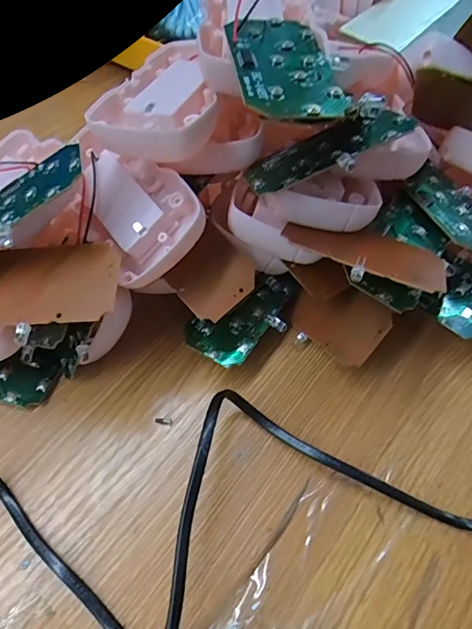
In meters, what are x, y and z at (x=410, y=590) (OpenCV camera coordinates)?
(0.075, 0.118, 0.195)

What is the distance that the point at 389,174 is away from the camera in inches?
8.48

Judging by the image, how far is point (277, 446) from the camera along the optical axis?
227 mm

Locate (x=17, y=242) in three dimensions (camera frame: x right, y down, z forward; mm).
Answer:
(-101, -33, 209)

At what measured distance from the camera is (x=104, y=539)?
0.659 feet

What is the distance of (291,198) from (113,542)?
0.17 metres

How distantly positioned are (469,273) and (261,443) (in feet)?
0.48

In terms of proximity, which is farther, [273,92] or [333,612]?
[333,612]

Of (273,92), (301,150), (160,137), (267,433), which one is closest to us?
(273,92)

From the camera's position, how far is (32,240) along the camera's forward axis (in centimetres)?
21.0

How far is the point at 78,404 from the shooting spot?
0.775 ft

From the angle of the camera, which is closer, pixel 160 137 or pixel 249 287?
pixel 160 137

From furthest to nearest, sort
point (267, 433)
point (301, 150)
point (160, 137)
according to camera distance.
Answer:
point (267, 433) > point (301, 150) > point (160, 137)

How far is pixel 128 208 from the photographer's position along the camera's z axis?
0.698 feet

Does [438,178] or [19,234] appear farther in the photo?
[438,178]

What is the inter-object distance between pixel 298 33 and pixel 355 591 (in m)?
0.24

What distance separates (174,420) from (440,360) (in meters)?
0.15

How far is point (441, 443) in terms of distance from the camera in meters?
0.23

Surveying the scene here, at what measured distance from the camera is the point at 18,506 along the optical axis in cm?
20.6

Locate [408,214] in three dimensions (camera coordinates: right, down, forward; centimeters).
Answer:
(8.9, -5.1, 23.3)

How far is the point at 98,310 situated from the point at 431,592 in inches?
7.26

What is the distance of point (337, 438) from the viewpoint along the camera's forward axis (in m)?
0.23

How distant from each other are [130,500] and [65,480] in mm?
33
